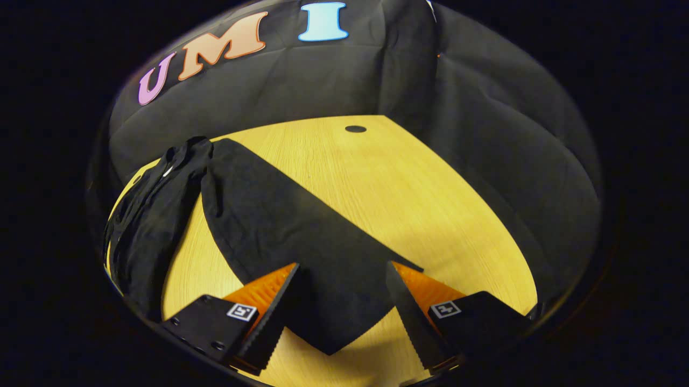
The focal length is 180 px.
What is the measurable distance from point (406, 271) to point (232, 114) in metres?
0.674

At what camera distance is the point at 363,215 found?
0.208m

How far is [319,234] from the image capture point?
185mm

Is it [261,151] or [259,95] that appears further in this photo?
[259,95]

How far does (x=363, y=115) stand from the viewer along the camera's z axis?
1.716 ft

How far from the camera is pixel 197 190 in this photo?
241mm

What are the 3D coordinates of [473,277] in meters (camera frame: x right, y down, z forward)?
(0.148, 0.084, 0.141)

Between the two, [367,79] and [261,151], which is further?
[367,79]

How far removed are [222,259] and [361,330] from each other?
16.3 cm

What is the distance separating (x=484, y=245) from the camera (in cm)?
16.7

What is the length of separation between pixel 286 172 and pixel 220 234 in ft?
0.494

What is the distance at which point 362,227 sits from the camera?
0.196 meters

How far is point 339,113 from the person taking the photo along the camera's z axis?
0.526m

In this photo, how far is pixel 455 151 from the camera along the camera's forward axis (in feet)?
1.983

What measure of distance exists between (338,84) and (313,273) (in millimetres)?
611

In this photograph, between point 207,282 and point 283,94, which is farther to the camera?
point 283,94

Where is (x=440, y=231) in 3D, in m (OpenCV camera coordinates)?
(0.122, 0.029, 0.188)

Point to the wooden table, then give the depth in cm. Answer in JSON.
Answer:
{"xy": [409, 199], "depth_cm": 22.9}
